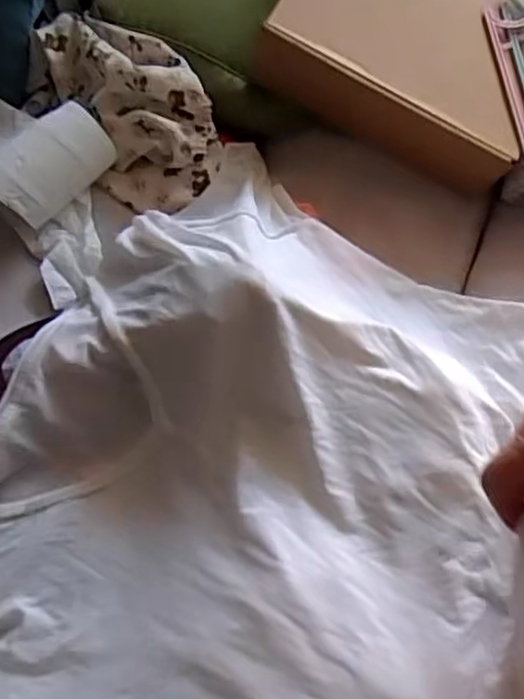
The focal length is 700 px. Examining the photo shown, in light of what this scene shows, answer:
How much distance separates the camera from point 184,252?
1.797 ft

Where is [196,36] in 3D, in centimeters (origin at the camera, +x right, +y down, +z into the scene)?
(-6.7, -31.4, 67.4)

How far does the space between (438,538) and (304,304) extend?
0.190 meters

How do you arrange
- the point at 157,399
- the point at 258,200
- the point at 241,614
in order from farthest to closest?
the point at 258,200
the point at 157,399
the point at 241,614

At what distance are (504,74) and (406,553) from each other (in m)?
0.430

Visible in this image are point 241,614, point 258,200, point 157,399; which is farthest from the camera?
point 258,200

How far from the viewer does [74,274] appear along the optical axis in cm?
61.7

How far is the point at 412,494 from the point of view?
51.2cm

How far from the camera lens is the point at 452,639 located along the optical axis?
18.51 inches

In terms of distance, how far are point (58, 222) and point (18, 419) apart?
0.616 ft

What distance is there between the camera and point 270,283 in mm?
524

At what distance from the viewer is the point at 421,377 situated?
534 mm

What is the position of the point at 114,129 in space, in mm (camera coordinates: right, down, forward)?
(-134, -202, 634)

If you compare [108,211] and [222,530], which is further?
[108,211]

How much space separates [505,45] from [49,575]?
1.927ft

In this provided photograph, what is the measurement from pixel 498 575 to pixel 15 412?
1.167 ft

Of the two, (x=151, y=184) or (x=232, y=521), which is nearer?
(x=232, y=521)

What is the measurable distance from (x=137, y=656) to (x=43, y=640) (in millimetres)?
64

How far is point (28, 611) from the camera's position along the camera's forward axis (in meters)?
0.528

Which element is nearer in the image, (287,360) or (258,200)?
(287,360)

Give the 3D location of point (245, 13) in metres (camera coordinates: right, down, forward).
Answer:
(-0.019, -0.356, 0.703)

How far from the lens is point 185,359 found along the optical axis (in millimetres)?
533

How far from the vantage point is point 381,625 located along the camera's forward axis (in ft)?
1.570
